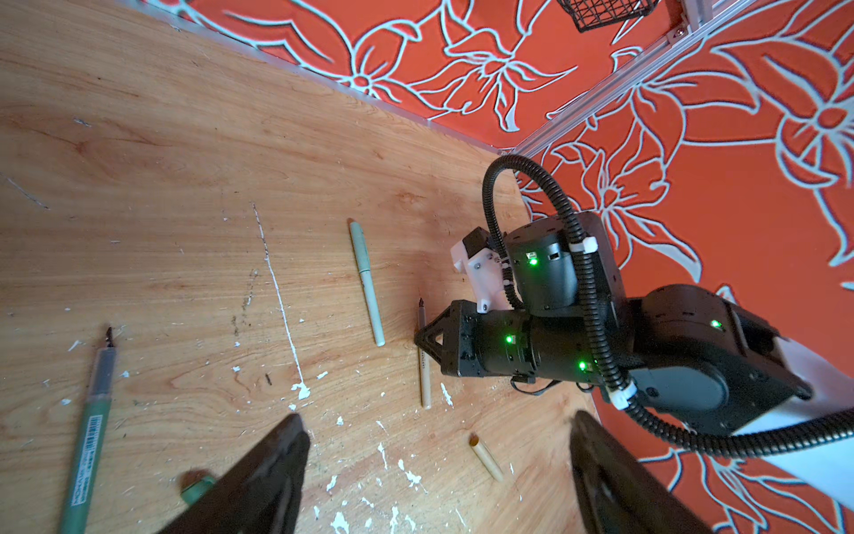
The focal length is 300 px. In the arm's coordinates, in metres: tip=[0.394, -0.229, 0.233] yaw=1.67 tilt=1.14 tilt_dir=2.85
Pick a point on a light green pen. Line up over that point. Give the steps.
Light green pen: at (93, 425)
Going straight down, the gripper lands at: (255, 440)
Offset right in the picture ≈ -0.094 m
Offset up in the picture ≈ 0.007 m
Picture right, in the arm's axes = (cos(yaw), sin(yaw)) = (cos(1.67), sin(1.67)) = (-0.099, 0.995)
Picture up, in the arm's axes = (-sin(yaw), cos(yaw)) = (-0.995, -0.099)
Move = offset right × picture right + offset up × picture up = -0.094 × (-0.099, 0.995) + 0.007 × (-0.995, -0.099) = (0.002, -0.094) m
Target = tip + move = (0.394, -0.229) + (0.002, -0.094) = (0.396, -0.323) m
Distance to move = √(0.002² + (-0.094)²) = 0.094 m
Already lined up (within 0.02 m)? 0.094 ≥ 0.02, so no
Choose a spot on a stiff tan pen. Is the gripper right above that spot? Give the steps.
Stiff tan pen: at (425, 371)
Going straight down, the gripper lands at: (255, 440)
Offset right in the picture ≈ 0.167 m
Offset up in the picture ≈ 0.069 m
Picture right, in the arm's axes = (cos(yaw), sin(yaw)) = (cos(1.67), sin(1.67)) = (-0.099, 0.995)
Picture up, in the arm's axes = (-sin(yaw), cos(yaw)) = (-0.995, -0.099)
Move = offset right × picture right + offset up × picture up = 0.167 × (-0.099, 0.995) + 0.069 × (-0.995, -0.099) = (-0.085, 0.159) m
Target = tip + move = (0.394, -0.229) + (-0.085, 0.159) = (0.309, -0.070) m
Distance to move = √((-0.085)² + 0.159²) = 0.180 m
Lined up (within 0.02 m)? 0.180 ≥ 0.02, so no
